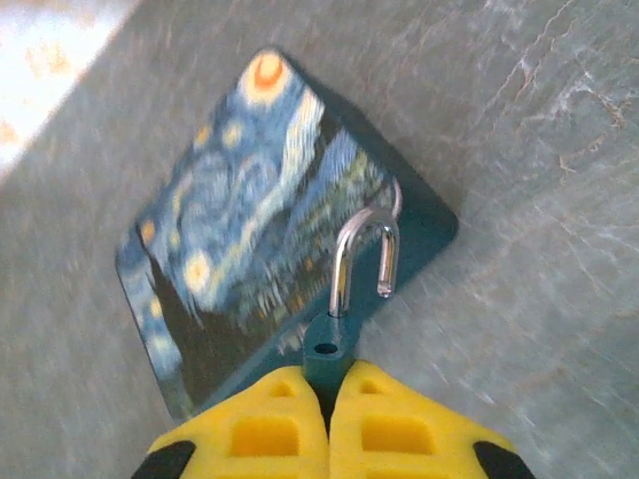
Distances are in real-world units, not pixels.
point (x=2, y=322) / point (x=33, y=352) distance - 10 cm
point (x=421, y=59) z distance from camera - 26 cm
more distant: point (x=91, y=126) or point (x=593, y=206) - point (x=91, y=126)
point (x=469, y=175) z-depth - 24 cm
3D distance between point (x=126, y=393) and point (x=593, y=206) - 38 cm
